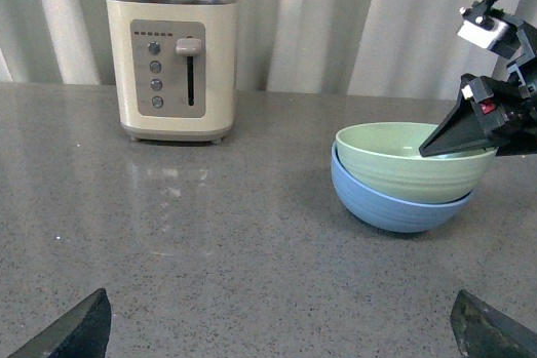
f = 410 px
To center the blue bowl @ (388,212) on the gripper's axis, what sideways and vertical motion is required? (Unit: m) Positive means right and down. [0.123, 0.106]
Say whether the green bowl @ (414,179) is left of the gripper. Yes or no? no
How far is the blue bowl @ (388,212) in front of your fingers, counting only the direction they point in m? 0.237
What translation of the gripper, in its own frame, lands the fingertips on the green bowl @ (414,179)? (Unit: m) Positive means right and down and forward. [0.139, 0.073, 0.235]
